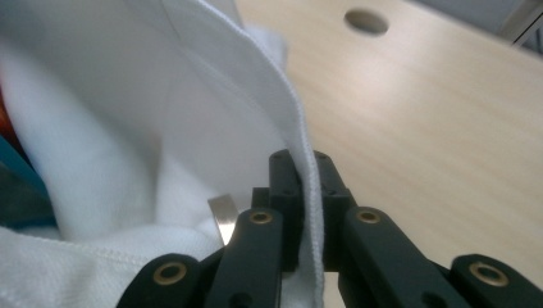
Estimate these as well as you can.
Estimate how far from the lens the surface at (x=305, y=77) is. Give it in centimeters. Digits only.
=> 26.2
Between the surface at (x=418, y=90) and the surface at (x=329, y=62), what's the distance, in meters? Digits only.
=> 0.090
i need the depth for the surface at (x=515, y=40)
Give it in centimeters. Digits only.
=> 123.6
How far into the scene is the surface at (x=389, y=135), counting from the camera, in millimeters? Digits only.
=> 235
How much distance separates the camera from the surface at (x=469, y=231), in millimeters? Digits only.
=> 196
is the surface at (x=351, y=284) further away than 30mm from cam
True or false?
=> true
